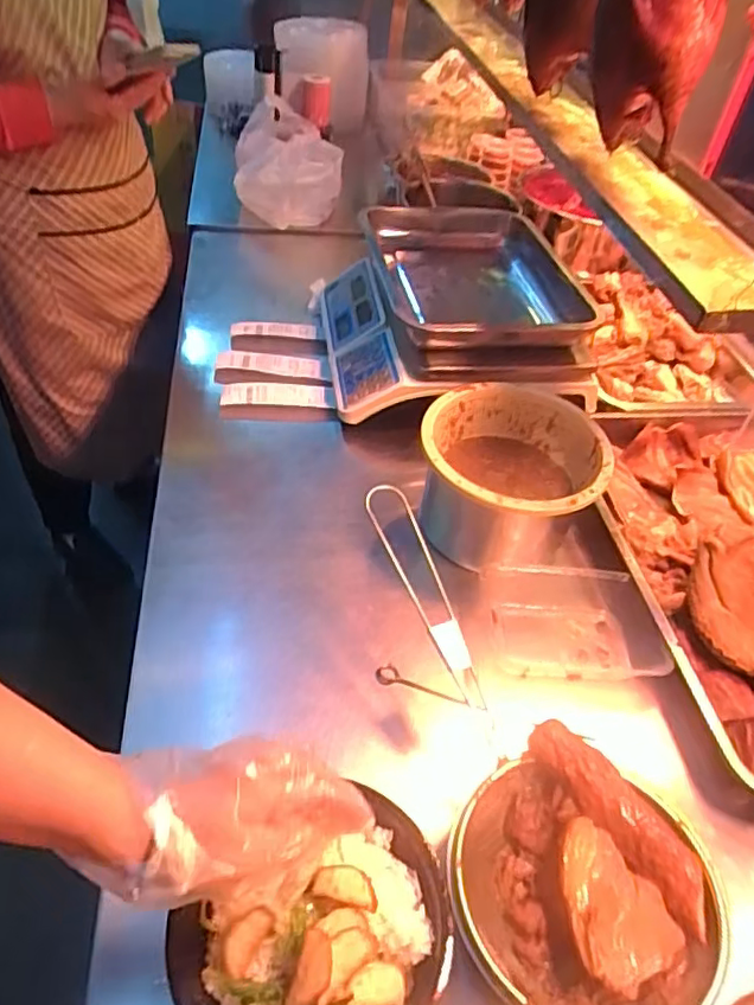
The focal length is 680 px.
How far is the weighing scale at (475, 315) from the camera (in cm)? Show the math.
Opposite edges: (319, 315), (597, 315)
Real size ≈ 39.6 cm
Size in pixels = 597 − 319 = 278 px
Distance = focal length × real size / size in pixels = 680 × 39.6 / 278 = 96.9 cm
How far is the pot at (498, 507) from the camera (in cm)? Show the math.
Opposite edges: (425, 478), (611, 477)
Real size ≈ 20.1 cm
Size in pixels = √((611 − 425)² + (478 − 477)²) = 186 px
Distance = focal length × real size / size in pixels = 680 × 20.1 / 186 = 73.5 cm
